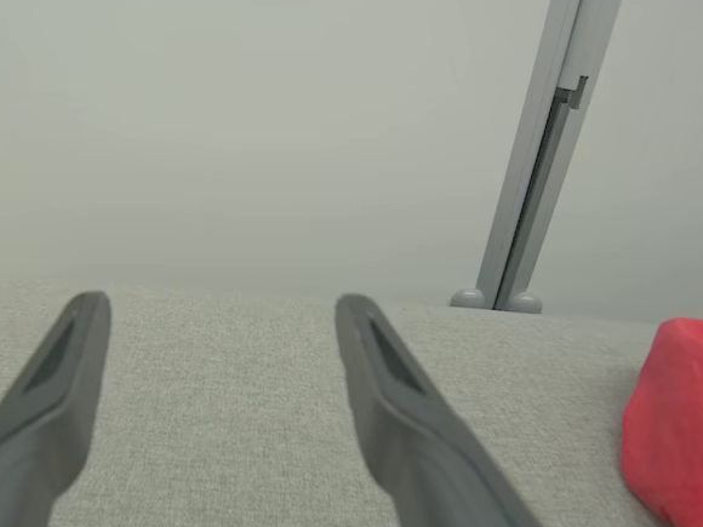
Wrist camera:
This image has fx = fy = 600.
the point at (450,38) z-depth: 645 mm
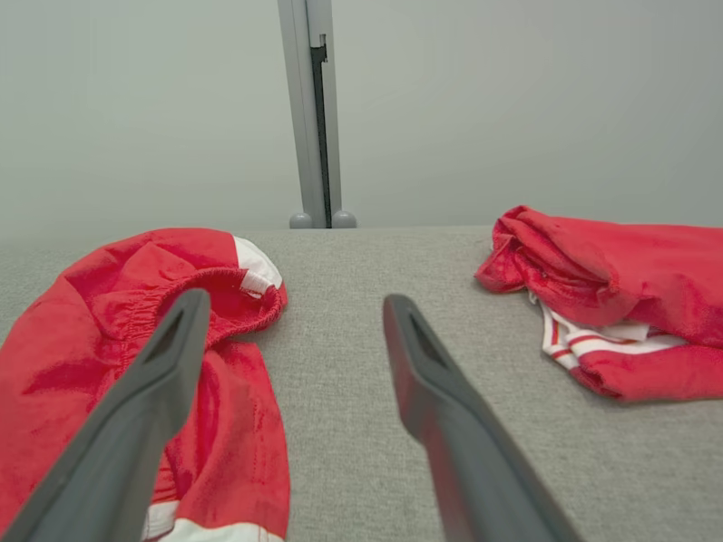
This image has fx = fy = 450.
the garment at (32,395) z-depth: 179 mm
